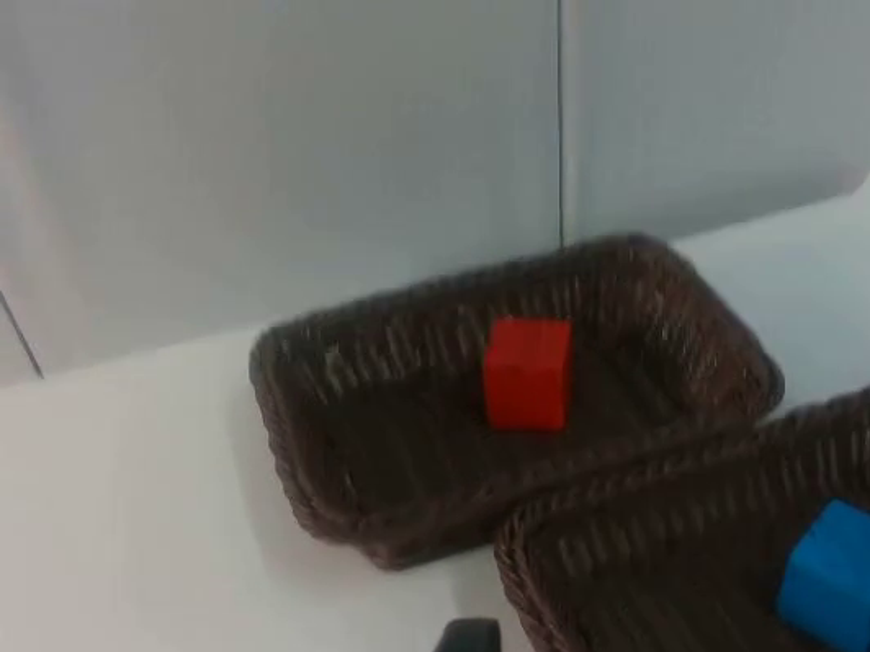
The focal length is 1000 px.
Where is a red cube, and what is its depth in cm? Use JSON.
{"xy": [529, 350], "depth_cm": 60.0}
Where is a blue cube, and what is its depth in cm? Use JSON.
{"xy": [847, 571], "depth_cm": 49.3}
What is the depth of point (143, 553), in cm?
58.8
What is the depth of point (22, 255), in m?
0.629
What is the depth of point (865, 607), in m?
0.483
